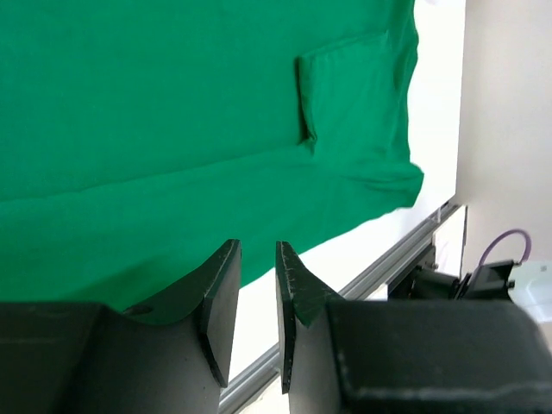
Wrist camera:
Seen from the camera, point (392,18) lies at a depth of 0.377 meters.
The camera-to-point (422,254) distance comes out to 0.553 meters.
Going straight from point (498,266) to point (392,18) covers 0.330 meters.
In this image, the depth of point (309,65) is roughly 0.269 meters.
